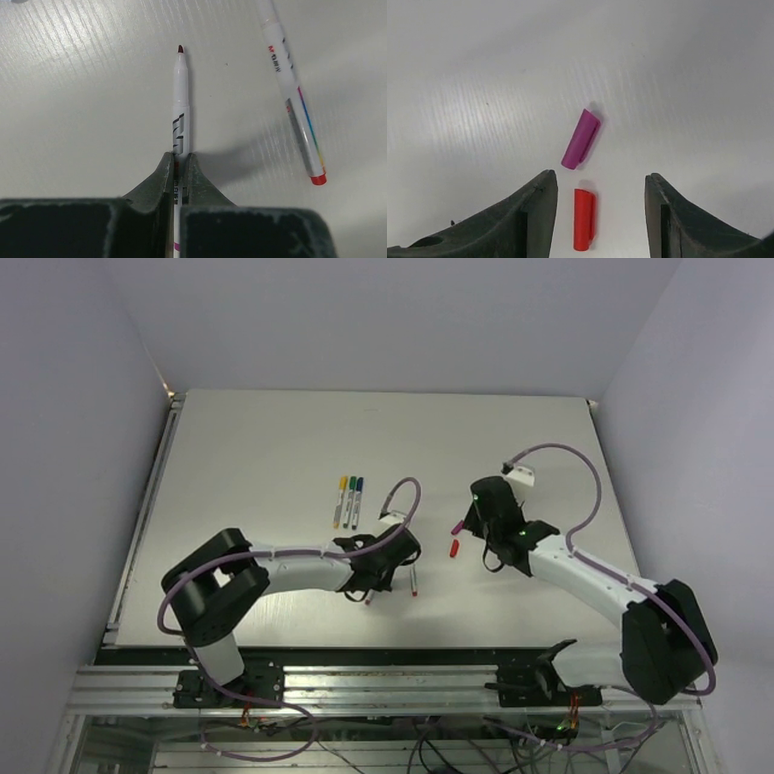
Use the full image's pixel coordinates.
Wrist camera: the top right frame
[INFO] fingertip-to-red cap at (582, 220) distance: 3.8 inches.
